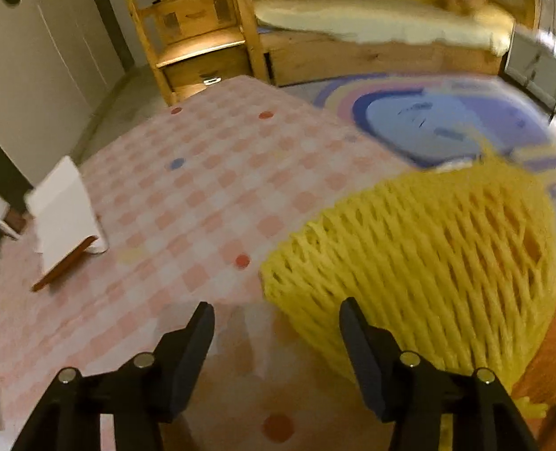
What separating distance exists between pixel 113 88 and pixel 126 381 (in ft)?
7.41

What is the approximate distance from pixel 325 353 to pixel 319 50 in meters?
1.26

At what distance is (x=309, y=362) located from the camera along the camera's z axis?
12.6 centimetres

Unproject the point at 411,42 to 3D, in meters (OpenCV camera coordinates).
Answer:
(0.651, -0.911, 1.005)

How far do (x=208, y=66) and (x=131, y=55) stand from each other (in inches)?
60.03

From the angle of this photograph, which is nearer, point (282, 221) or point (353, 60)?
point (282, 221)

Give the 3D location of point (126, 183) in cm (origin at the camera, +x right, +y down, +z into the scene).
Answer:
(-14.9, -4.4, 23.8)

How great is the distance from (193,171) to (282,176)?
8.0 cm

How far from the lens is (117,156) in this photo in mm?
276

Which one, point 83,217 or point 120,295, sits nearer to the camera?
point 120,295

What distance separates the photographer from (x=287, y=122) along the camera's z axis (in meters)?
0.25

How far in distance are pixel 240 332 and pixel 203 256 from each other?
58 millimetres

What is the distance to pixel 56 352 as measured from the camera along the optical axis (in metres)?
0.14

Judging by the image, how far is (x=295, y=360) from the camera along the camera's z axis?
12.7cm

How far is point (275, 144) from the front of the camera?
23.2cm

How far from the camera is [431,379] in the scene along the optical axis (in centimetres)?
6.1

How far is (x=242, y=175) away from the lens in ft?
0.70

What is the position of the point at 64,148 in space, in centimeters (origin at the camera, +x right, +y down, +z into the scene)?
(-111.6, -42.8, 107.4)

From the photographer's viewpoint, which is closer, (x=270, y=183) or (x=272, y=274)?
(x=272, y=274)

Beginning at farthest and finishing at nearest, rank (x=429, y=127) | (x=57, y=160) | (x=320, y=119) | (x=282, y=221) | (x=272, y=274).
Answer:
1. (x=57, y=160)
2. (x=429, y=127)
3. (x=320, y=119)
4. (x=282, y=221)
5. (x=272, y=274)

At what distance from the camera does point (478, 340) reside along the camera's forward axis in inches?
3.36

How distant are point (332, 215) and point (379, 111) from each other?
3.265 feet

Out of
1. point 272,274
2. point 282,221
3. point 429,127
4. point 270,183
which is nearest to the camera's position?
point 272,274
